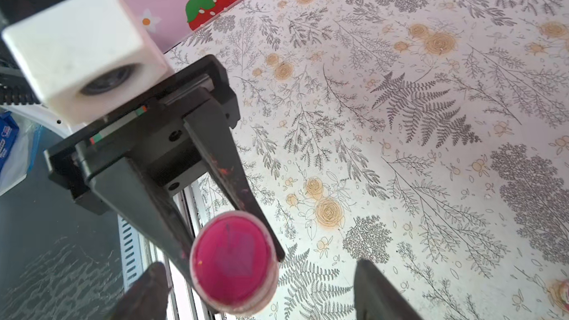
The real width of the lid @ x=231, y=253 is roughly 1.1 inches.
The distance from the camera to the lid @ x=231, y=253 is 4.0 inches.
